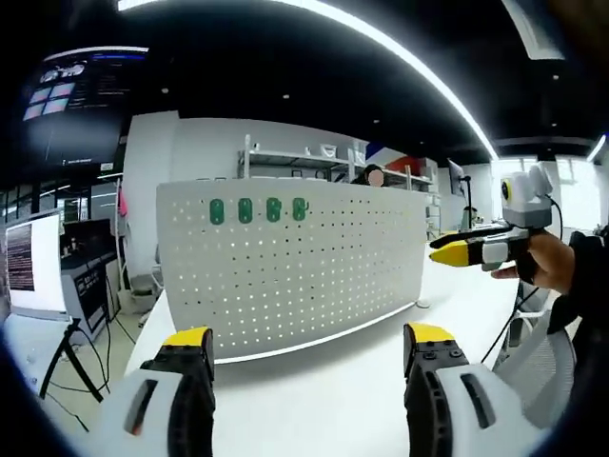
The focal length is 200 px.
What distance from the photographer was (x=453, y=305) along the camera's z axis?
525 mm

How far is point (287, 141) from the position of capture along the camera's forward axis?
299.3cm

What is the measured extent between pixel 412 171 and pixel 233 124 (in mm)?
4218

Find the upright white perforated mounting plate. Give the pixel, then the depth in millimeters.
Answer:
(314, 276), 417 millimeters

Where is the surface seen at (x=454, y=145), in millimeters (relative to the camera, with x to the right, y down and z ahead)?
(3572, -2140, 3529)

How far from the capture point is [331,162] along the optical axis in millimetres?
2780

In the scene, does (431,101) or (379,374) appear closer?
(379,374)

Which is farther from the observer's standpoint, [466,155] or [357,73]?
[466,155]

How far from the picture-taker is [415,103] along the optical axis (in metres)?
2.338

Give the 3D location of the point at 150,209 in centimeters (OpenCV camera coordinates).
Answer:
(-195.4, -30.4, 197.5)

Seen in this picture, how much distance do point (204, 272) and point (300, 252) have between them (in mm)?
189

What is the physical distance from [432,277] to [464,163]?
6.076 meters

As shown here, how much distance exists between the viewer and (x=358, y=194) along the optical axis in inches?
17.62

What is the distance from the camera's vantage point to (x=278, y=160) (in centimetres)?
257.4

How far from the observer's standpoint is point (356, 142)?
2913mm

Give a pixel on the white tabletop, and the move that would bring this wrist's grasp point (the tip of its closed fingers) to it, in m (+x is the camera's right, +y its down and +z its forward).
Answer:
(324, 400), offset (0.033, 0.233, 0.132)

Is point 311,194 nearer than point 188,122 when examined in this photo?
Yes

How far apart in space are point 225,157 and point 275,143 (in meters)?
0.809

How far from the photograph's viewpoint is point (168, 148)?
6.703 feet
